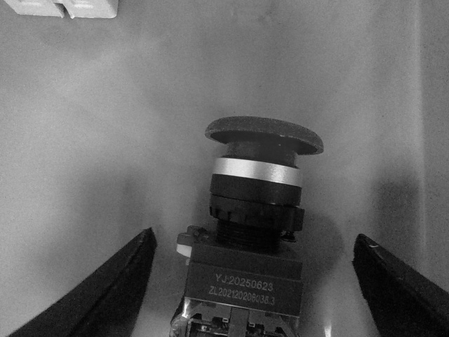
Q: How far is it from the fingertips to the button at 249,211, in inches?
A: About 1 inch.
